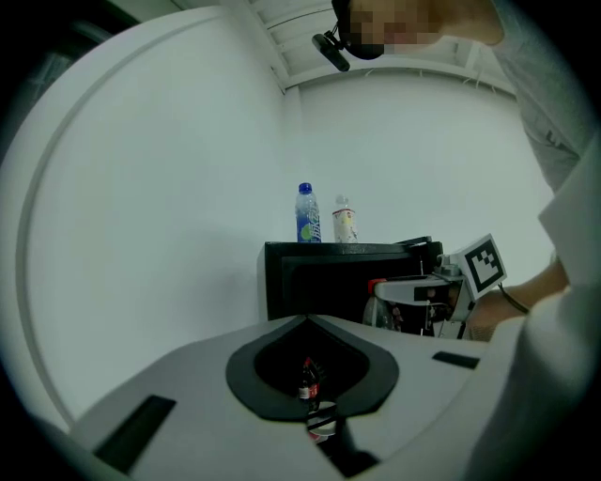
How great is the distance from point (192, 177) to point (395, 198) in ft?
3.037

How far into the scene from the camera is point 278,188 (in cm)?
80.1

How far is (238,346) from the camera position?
0.199ft

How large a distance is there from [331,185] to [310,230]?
1.897 ft

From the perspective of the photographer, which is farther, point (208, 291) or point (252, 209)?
point (252, 209)

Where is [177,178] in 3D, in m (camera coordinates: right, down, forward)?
(-0.322, -0.164, 0.278)

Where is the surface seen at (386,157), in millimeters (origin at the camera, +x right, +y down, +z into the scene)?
(531, -528, 735)

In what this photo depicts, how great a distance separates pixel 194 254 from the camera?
12.75 inches

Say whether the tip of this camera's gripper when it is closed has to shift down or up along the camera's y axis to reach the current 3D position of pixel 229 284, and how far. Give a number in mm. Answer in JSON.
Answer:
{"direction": "down", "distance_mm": 86}

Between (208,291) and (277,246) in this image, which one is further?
(208,291)

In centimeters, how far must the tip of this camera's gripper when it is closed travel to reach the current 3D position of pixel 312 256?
9.8

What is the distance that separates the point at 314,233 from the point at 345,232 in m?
0.095

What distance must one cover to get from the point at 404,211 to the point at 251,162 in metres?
0.831

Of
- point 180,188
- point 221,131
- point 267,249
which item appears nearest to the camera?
point 267,249

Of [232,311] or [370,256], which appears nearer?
[370,256]

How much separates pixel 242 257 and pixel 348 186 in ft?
2.275

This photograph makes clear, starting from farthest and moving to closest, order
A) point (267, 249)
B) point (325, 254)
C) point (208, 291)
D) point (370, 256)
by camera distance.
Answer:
1. point (208, 291)
2. point (370, 256)
3. point (325, 254)
4. point (267, 249)

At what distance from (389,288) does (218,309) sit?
17.32 inches

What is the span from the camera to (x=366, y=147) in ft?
2.550

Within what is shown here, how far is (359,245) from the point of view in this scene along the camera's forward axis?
0.235 m

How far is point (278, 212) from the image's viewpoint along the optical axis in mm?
777

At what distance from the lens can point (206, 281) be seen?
1.133 ft

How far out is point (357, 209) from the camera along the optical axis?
2.492 feet

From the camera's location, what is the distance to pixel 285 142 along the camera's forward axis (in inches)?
35.71

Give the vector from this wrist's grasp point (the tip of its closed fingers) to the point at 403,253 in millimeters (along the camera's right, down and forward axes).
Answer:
(220, -27, 168)

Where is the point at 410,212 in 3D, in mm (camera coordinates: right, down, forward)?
(607, -160, 668)

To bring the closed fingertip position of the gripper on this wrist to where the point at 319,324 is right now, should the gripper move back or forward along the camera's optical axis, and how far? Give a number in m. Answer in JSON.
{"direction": "back", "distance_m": 0.022}
